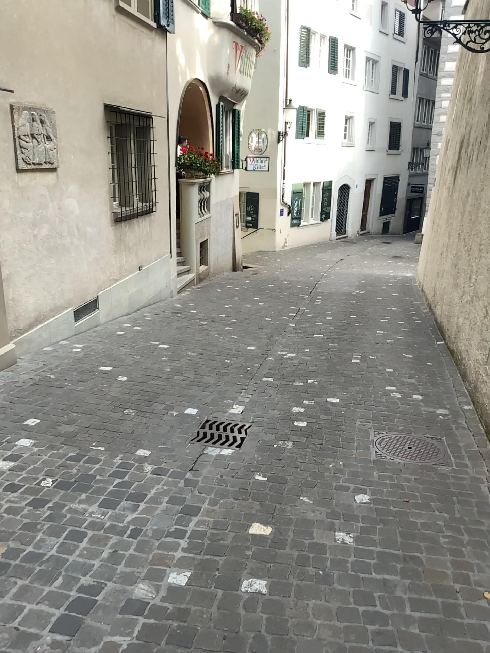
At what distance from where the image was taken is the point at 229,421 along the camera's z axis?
4.13 meters

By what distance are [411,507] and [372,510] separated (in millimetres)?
223

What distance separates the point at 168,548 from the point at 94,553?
33cm

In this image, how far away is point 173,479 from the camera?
3178 millimetres

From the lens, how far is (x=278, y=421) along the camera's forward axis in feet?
13.6

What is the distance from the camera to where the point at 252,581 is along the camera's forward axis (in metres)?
2.30

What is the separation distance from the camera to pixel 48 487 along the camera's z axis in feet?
9.78

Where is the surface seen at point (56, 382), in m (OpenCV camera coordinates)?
(-1.61, 0.54, 4.67)

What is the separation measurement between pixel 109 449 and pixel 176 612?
1.56 metres

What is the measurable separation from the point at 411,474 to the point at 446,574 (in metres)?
1.00

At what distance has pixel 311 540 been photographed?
2607 millimetres

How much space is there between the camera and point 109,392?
4.53 meters

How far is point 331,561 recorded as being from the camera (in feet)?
8.03

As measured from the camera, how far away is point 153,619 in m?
2.06

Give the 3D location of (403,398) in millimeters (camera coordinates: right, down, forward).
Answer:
(1371, 677, 4676)

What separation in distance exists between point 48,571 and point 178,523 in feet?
2.17

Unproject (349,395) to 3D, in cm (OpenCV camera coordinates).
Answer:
(91, 66, 470)

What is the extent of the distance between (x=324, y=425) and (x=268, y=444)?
1.82 feet
